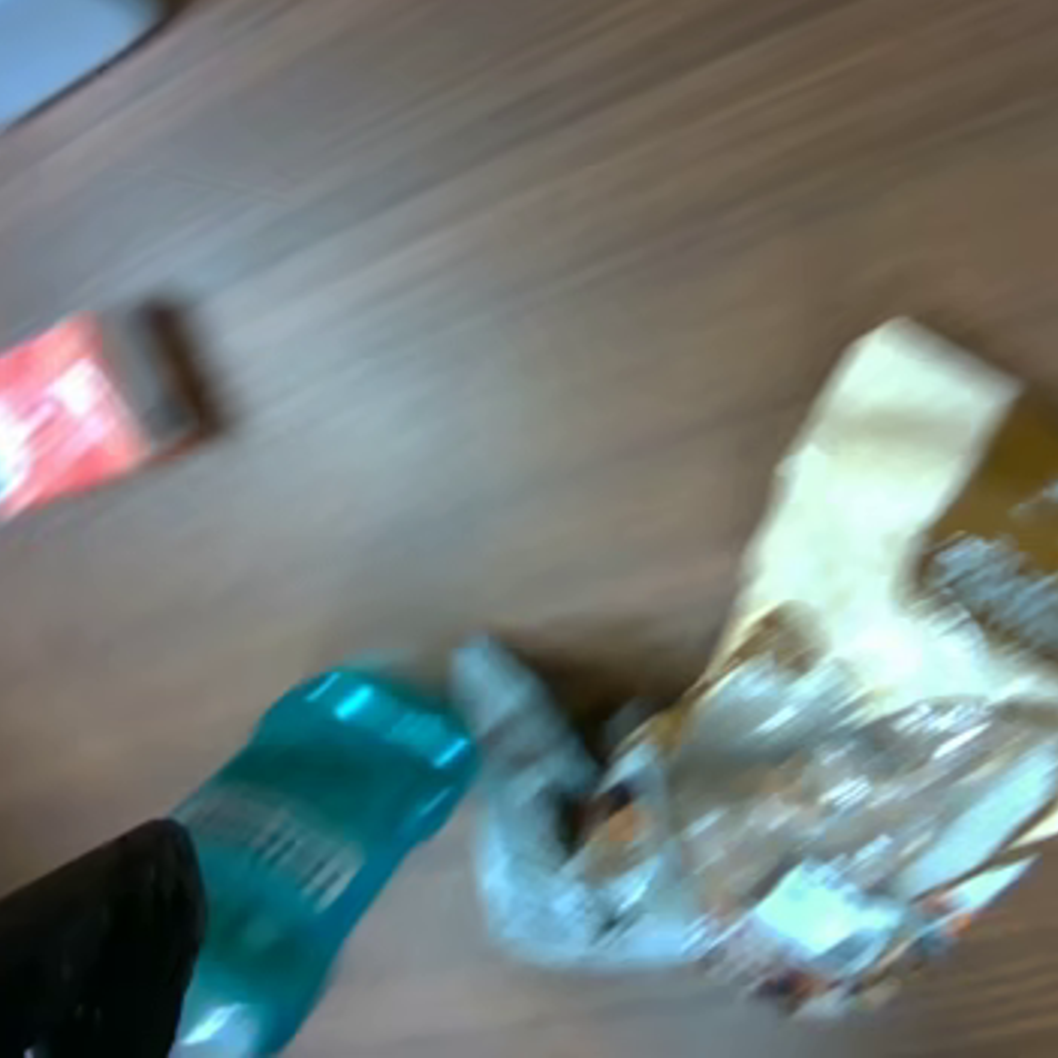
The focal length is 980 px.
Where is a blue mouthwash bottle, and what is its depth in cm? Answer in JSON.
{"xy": [342, 785], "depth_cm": 31.6}
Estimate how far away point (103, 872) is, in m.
0.080
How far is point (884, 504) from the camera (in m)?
0.273
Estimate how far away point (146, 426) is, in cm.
32.5
